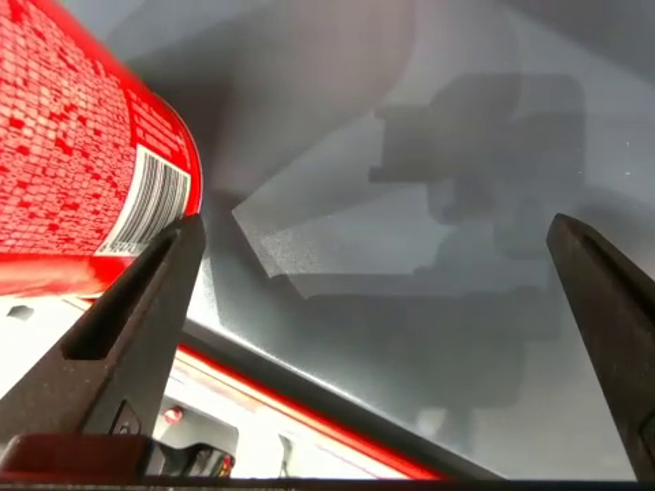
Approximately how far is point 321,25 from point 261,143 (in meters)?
0.05

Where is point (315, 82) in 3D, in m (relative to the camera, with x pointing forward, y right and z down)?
(0.151, -0.004, -0.055)

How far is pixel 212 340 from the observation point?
0.14 metres

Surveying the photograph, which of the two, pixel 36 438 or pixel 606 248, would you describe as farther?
pixel 606 248

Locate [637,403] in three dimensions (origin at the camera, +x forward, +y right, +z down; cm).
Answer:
(8.5, 6.0, 3.0)

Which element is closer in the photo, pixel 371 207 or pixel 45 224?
pixel 45 224

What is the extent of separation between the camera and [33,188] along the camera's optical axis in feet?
0.27

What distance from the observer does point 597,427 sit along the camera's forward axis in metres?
0.14

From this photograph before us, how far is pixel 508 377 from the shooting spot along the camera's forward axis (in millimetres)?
142

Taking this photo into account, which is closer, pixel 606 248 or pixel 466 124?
pixel 606 248

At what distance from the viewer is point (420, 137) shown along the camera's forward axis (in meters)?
0.15

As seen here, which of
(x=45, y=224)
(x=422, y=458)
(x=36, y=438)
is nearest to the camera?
(x=36, y=438)

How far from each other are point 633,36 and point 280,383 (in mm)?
169

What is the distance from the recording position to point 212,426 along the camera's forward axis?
2.872ft

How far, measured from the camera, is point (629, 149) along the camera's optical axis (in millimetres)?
150

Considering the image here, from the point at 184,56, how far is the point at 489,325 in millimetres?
134

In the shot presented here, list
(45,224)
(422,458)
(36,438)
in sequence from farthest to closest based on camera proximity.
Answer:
(422,458), (45,224), (36,438)

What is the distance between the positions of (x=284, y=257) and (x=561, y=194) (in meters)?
0.09

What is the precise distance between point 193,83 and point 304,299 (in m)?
0.08

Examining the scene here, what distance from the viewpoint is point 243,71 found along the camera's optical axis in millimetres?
152

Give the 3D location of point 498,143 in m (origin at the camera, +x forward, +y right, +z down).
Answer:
(0.149, 0.058, -0.034)

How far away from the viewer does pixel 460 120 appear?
5.90 inches

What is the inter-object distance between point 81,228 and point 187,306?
31 mm
